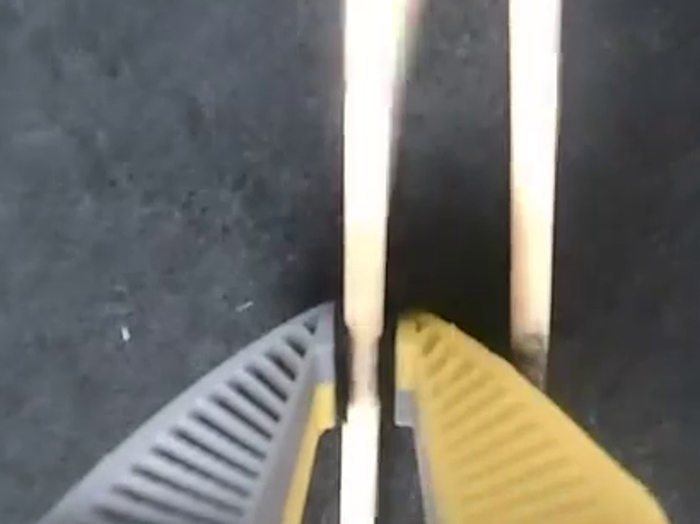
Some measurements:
How far does point x=461, y=11 lie from the point of view of this shot? [millimetres] A rough figure will do.
111 millimeters
Distance of point x=521, y=65 relative to point x=231, y=430? [millimetres] A rough figure will do.
66 millimeters
Check: point x=396, y=4 nearer than 80 millimeters to camera?
nope
